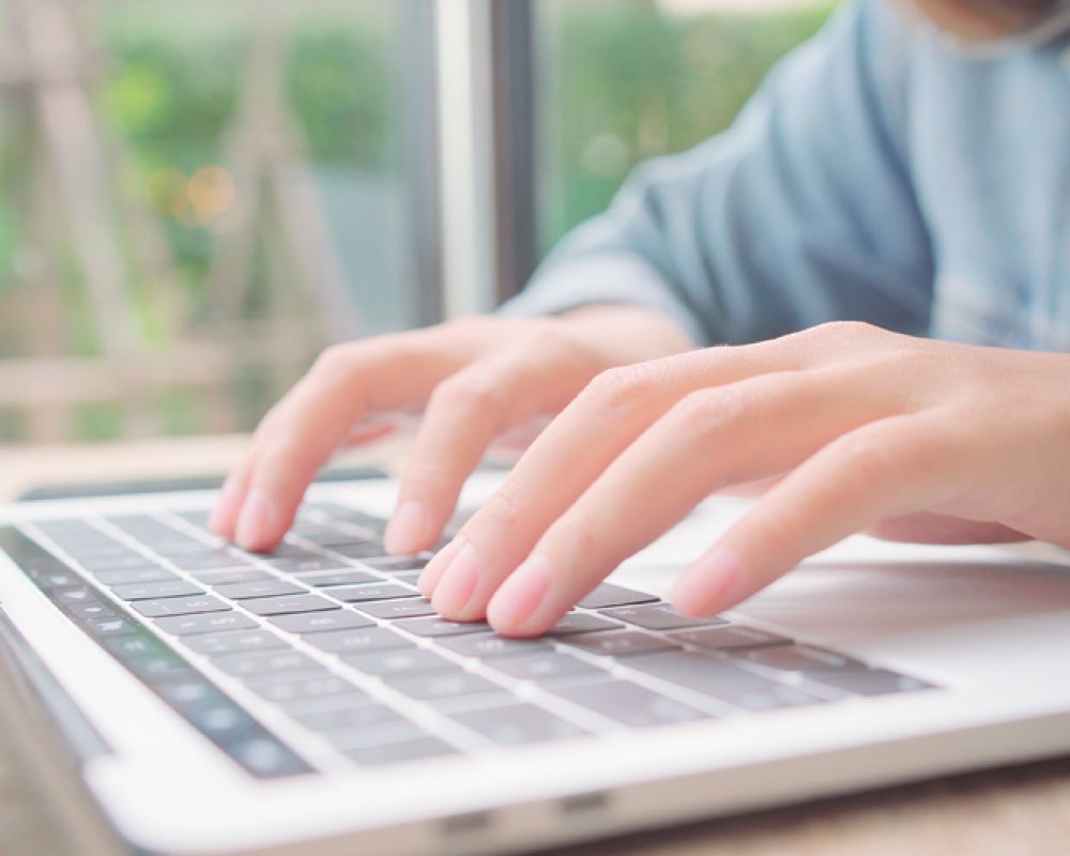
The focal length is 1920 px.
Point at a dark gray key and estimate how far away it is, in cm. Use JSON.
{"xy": [722, 682], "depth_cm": 26.5}
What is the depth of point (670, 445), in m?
0.30
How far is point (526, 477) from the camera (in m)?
0.32
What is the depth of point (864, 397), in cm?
31.4
